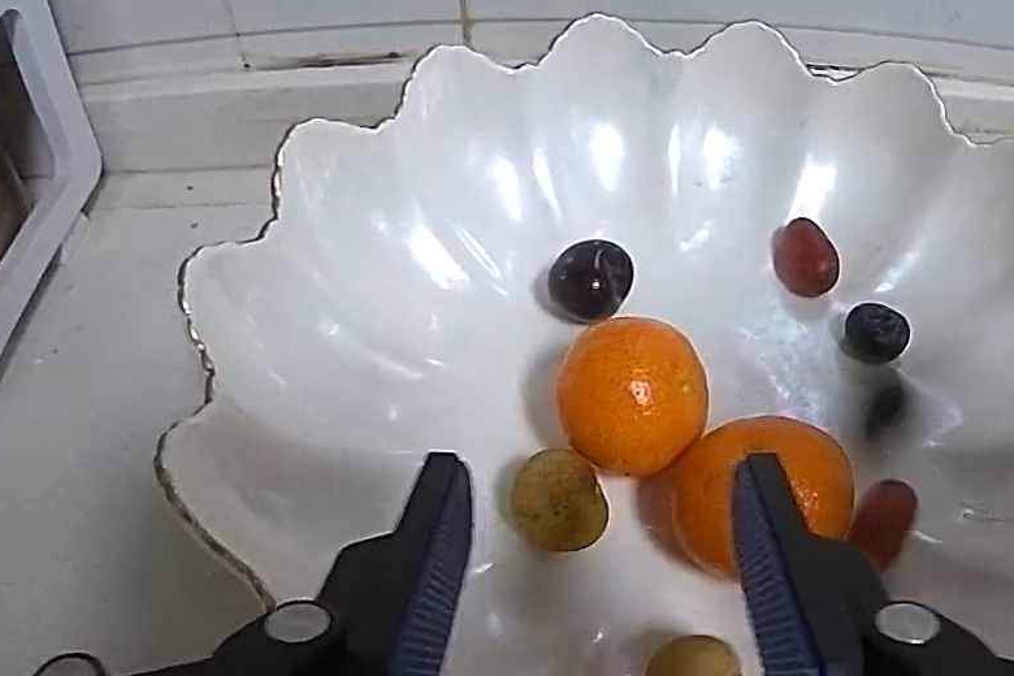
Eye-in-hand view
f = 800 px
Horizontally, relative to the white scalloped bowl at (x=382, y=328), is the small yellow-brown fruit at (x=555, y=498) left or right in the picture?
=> Right
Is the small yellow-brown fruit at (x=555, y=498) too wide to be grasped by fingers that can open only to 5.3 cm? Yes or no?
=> No
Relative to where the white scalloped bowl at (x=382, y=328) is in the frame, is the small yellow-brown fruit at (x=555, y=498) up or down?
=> Down
